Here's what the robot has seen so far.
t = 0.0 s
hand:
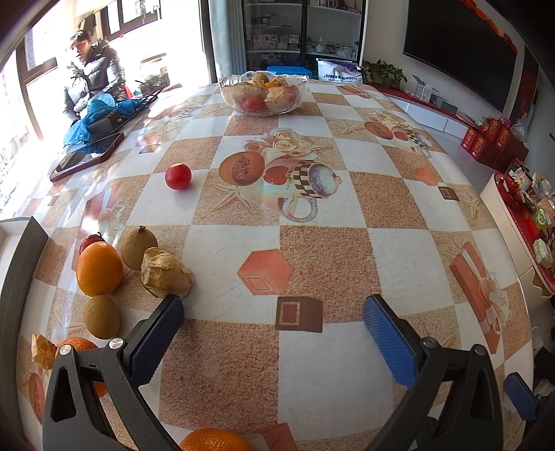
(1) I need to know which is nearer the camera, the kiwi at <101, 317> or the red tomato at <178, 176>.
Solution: Going with the kiwi.
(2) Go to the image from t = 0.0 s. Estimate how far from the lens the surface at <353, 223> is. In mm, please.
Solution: 146 millimeters or so.
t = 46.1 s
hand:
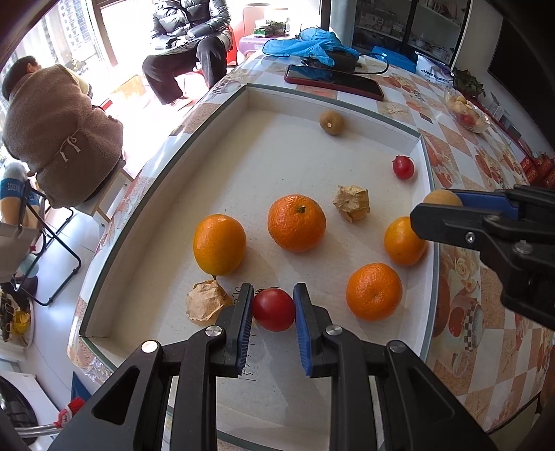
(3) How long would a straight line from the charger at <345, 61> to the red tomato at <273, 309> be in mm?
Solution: Best guess: 416 millimeters.
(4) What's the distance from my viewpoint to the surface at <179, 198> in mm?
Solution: About 167 millimeters from the camera.
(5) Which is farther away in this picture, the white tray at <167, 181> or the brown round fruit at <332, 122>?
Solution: That's the brown round fruit.
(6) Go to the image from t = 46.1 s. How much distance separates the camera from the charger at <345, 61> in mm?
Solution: Depth: 272 millimeters.
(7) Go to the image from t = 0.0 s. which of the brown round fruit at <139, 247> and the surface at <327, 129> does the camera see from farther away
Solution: The surface at <327, 129> is further.
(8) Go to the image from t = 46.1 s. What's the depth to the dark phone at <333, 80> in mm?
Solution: Approximately 260 millimeters.
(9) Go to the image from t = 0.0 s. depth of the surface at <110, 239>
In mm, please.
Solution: The depth is 137 millimeters.
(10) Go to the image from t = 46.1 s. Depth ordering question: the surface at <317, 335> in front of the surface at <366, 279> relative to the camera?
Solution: yes
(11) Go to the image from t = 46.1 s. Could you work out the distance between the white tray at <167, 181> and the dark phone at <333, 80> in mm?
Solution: I'd say 292 millimeters.
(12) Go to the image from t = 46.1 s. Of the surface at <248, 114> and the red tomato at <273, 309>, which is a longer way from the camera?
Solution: The surface at <248, 114> is more distant.
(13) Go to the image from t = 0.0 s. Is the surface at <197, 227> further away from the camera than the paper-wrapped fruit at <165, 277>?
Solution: yes
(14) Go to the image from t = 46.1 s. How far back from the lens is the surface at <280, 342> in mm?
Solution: That's 122 millimeters.
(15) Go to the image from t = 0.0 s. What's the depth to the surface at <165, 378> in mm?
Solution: Estimated at 86 millimeters.
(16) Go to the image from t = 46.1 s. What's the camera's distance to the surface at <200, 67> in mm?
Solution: The depth is 891 millimeters.
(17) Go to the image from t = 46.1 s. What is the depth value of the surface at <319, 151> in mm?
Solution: Roughly 192 millimeters from the viewpoint.
